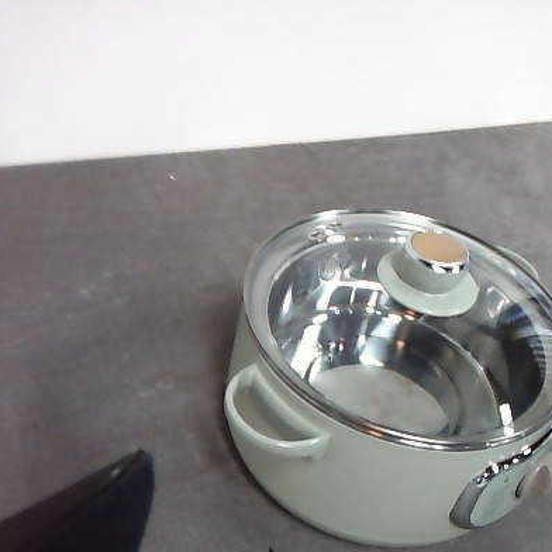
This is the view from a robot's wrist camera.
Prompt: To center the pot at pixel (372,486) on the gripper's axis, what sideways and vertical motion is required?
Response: right: 0.3 cm, down: 15.2 cm

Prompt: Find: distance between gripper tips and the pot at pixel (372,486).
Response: 27.1 cm

